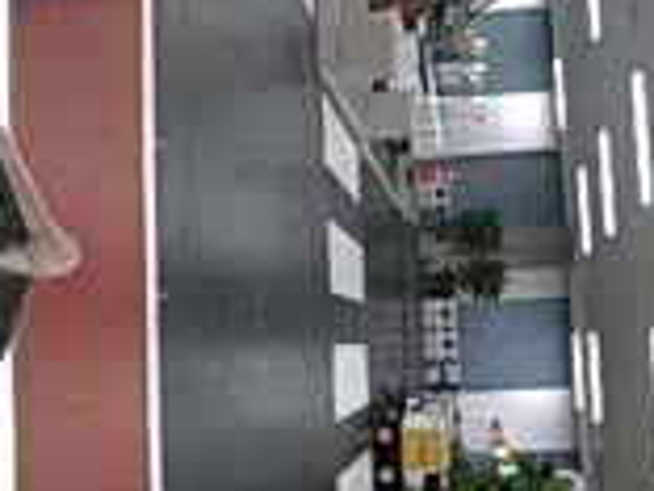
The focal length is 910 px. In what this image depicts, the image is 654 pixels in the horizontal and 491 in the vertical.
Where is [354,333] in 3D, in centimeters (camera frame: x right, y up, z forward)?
(23.0, -74.2, 767.4)

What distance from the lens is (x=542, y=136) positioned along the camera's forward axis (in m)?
13.378

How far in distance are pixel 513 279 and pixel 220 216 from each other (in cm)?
1011.4

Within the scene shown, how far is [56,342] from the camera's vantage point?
2.370m

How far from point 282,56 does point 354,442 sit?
3287mm

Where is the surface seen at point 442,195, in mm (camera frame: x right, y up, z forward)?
(1748, 762, 13836)

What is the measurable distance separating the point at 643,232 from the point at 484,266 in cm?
495.4

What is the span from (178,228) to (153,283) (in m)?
0.375

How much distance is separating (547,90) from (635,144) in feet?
14.756

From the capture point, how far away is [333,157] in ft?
23.826

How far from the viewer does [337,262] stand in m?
7.062

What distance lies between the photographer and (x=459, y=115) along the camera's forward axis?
13519mm

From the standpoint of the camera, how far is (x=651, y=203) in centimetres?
828.9

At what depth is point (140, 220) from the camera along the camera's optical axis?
9.913ft

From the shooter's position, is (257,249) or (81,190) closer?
(81,190)

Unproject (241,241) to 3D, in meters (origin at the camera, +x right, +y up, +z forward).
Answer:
(-0.401, 0.019, 4.268)

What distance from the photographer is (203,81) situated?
152.18 inches

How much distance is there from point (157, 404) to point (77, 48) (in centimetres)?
119.5

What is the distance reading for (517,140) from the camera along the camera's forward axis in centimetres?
1344.6

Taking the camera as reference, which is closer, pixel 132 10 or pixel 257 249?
pixel 132 10
